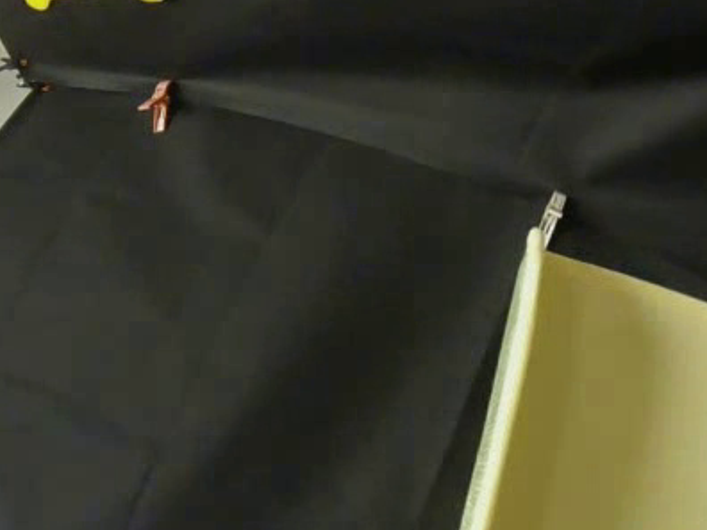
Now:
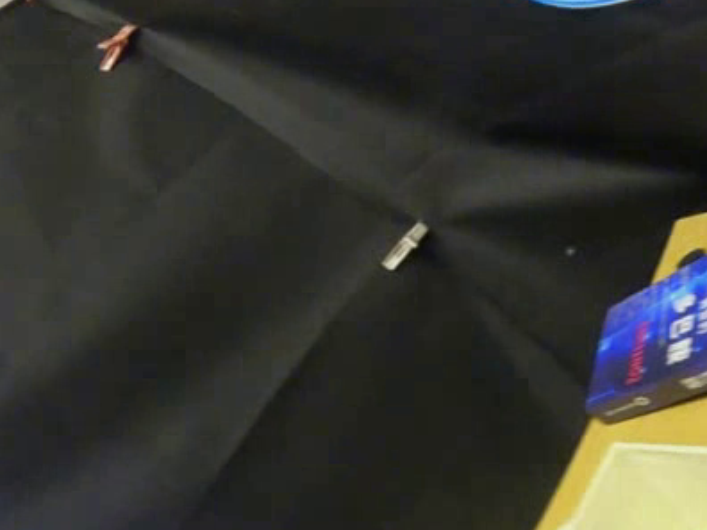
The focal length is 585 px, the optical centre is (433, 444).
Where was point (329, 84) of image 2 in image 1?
[395, 77]
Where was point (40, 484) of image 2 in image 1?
out of view
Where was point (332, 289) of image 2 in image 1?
[488, 287]
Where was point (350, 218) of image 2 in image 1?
[481, 207]
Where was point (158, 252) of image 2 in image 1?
[289, 293]
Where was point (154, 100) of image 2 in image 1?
[224, 146]
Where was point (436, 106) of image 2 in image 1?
[516, 64]
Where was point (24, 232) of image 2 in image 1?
[138, 309]
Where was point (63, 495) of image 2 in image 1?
out of view
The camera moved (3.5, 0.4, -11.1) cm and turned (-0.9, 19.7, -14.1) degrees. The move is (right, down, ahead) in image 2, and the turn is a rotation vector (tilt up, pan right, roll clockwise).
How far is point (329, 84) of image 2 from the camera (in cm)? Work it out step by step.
In image 1: (395, 77)
Lens distortion: too large to triangulate
Estimated depth ≈ 83.8 cm
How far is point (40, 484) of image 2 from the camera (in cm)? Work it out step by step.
In image 1: out of view, so can't triangulate
Estimated depth ≈ 77.7 cm
